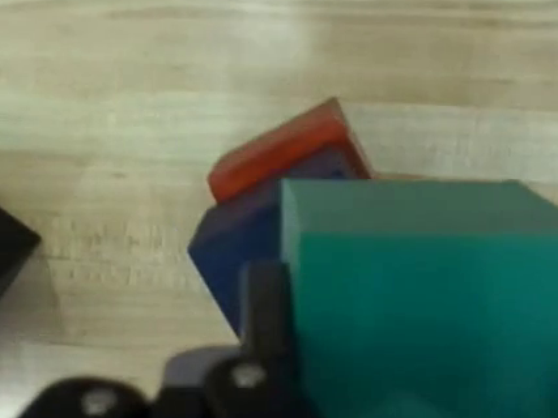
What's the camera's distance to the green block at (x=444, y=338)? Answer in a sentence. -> It's 141mm away.
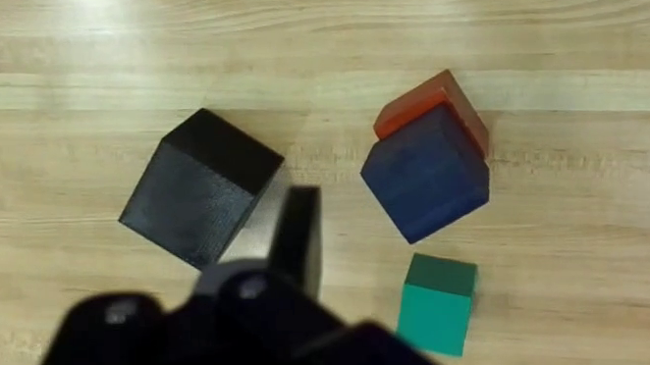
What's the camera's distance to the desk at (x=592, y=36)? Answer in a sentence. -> It's 422mm away.
